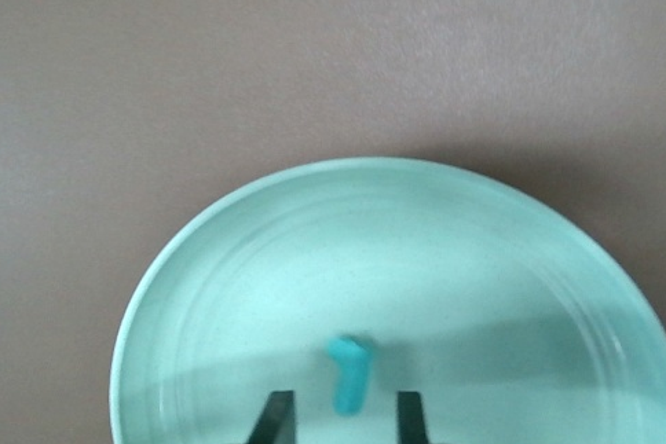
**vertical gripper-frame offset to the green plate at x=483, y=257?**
up 1.9 inches

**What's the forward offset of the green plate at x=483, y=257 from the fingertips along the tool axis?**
about 0.7 inches

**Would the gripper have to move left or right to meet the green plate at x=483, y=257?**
right

